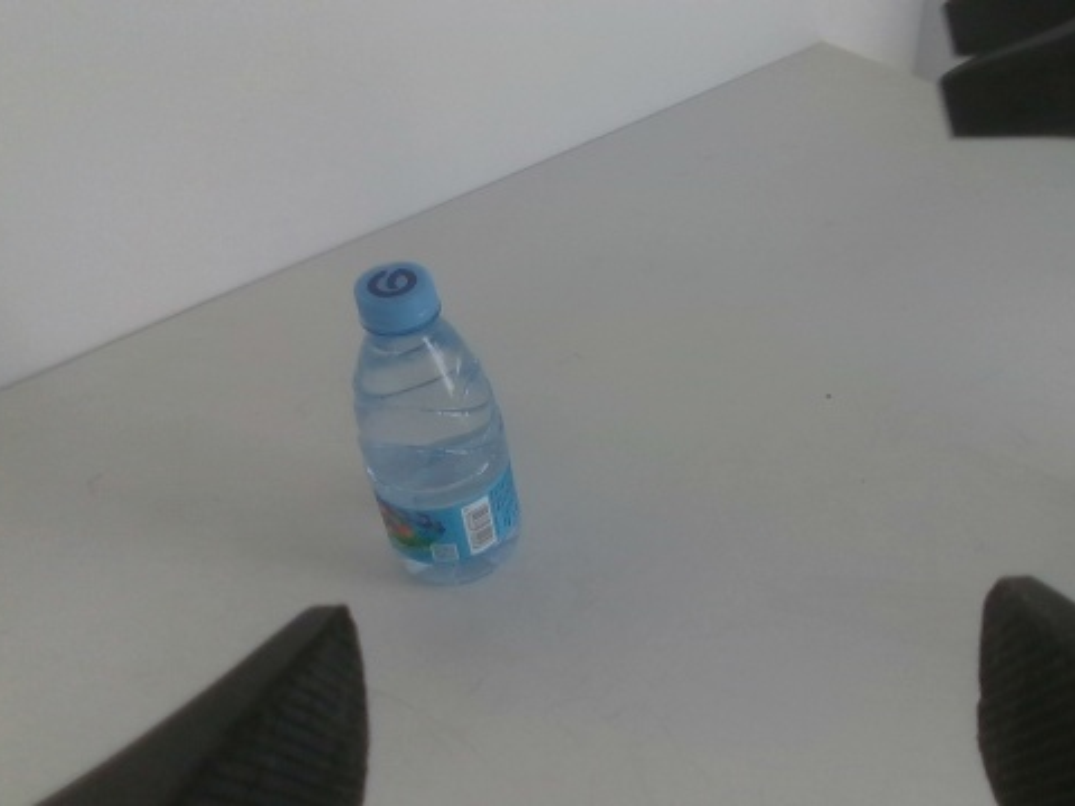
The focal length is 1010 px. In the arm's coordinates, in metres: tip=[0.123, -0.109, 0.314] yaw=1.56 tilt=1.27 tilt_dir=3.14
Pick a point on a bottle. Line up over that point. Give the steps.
Bottle: pixel (428, 413)
Going straight down, the gripper lands: below the image
Gap right in the image ≈ -0.102 m
Gap up in the image ≈ 0.254 m
Image right, in the arm's axes = (cos(yaw), sin(yaw)) = (cos(1.56), sin(1.56)) = (0.011, 1.000)
Image up, in the arm's axes = (-sin(yaw), cos(yaw)) = (-1.000, 0.011)
Move = gap right · image right + gap up · image up = -0.102 · (0.011, 1.000) + 0.254 · (-1.000, 0.011) = (-0.255, -0.099) m
Target = tip + move = (0.123, -0.109) + (-0.255, -0.099) = (-0.132, -0.208) m
Length of the move = √((-0.255)² + (-0.099)²) = 0.274 m
Lined up already (within 0.02 m)? 0.274 ≥ 0.02, so no
